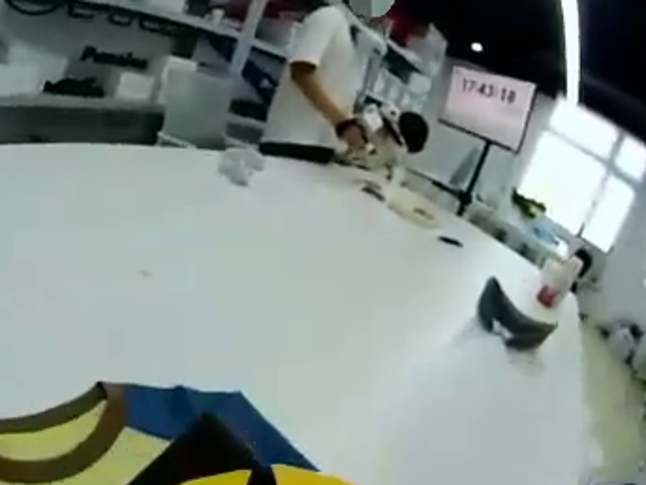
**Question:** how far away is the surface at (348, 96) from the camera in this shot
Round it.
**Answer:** around 161 cm

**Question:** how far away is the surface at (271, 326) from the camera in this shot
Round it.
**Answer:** around 45 cm

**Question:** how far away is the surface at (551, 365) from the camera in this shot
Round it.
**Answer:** around 68 cm

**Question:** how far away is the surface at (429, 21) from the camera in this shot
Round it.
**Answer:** around 439 cm

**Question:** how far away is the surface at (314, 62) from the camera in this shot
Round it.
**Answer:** around 138 cm

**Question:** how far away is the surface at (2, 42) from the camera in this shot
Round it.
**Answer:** around 135 cm

